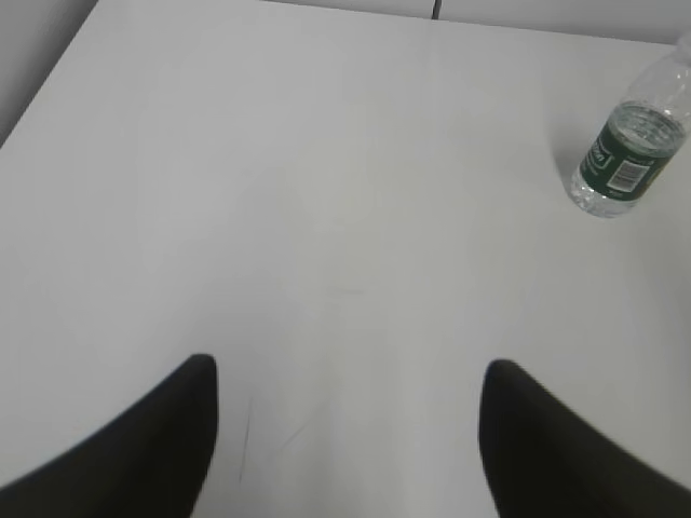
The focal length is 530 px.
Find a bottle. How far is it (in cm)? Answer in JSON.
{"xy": [633, 147], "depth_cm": 41.6}
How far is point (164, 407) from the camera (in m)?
0.092
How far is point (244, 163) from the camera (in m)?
0.482
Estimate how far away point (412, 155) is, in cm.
50.8
